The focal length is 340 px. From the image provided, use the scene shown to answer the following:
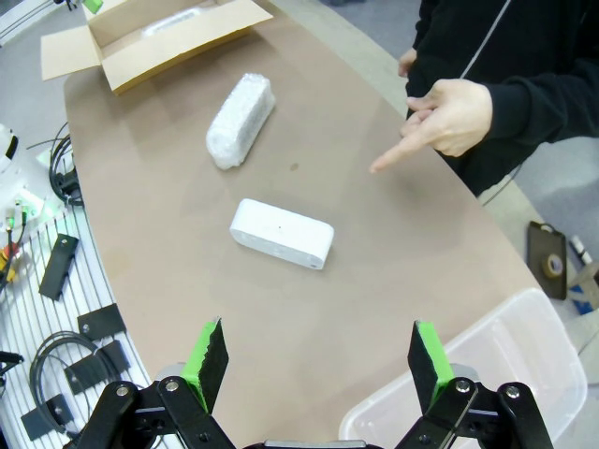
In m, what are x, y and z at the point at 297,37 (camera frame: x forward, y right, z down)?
(0.705, -0.006, -0.454)

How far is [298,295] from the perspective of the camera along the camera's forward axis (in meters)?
0.474

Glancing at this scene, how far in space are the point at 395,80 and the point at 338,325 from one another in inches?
71.57

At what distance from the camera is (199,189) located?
1.772ft

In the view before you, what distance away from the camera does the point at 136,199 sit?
53.3cm

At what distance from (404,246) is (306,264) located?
0.155m

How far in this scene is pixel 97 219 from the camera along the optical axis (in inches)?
20.41

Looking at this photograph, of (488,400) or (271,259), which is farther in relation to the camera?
(271,259)

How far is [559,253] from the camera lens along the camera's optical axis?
57.29 inches

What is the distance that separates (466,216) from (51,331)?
848mm

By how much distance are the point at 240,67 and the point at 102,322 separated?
1.952ft

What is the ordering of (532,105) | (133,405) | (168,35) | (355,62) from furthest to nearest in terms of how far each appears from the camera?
(355,62) > (168,35) > (532,105) > (133,405)

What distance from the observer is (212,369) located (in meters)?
0.117

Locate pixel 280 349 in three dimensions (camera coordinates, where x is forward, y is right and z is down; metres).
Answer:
(0.443, -0.026, 0.159)

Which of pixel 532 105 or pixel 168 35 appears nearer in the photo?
pixel 532 105

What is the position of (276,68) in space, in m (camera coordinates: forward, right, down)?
(0.658, -0.049, -0.344)

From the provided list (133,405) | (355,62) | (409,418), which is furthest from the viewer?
(355,62)

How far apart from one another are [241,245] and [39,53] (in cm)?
327.7

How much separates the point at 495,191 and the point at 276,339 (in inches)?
62.79

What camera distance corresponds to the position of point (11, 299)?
1.928ft

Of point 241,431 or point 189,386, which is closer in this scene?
point 189,386

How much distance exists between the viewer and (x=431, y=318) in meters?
0.460

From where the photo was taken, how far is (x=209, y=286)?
18.77 inches
